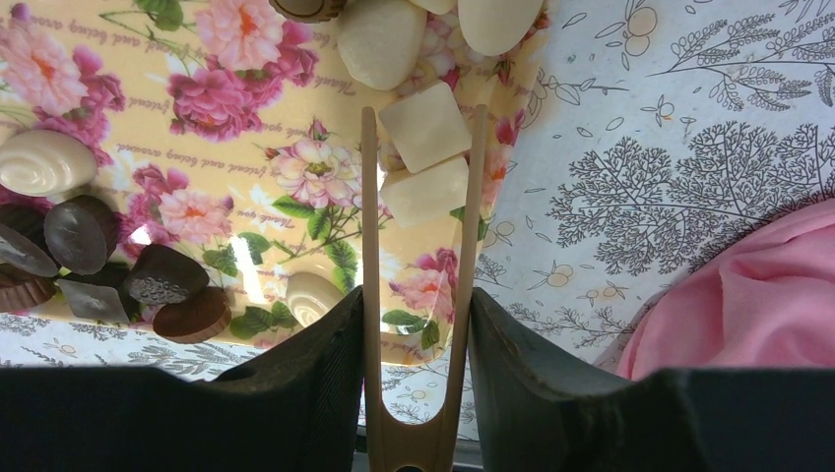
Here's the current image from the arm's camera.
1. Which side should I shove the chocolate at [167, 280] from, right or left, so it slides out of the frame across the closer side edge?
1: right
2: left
1: right
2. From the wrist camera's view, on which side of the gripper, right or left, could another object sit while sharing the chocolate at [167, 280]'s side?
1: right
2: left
2: left
